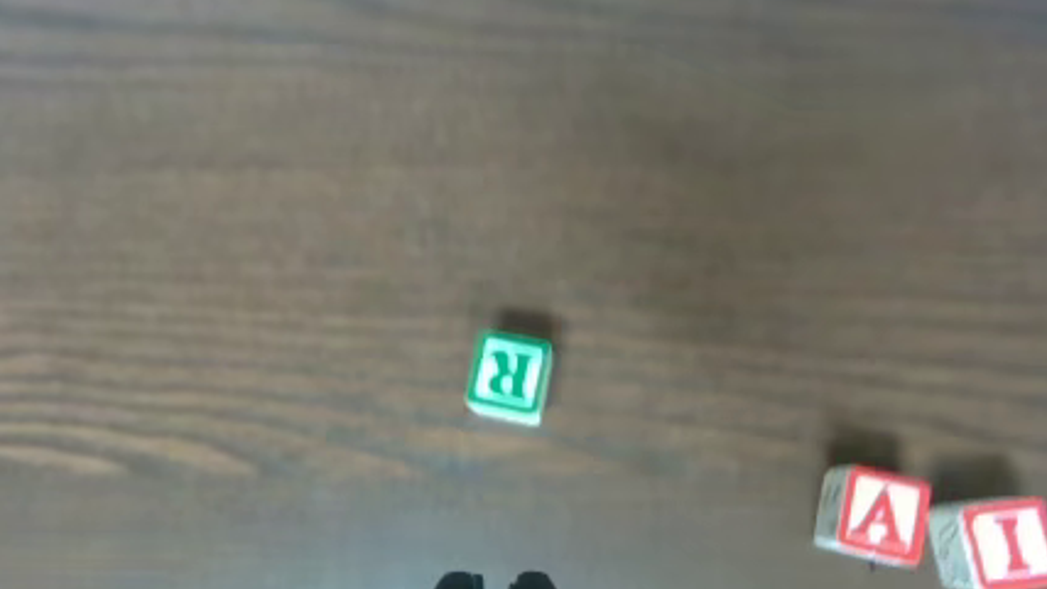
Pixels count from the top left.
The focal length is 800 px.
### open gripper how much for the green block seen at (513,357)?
3 cm

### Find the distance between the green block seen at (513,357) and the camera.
32 cm

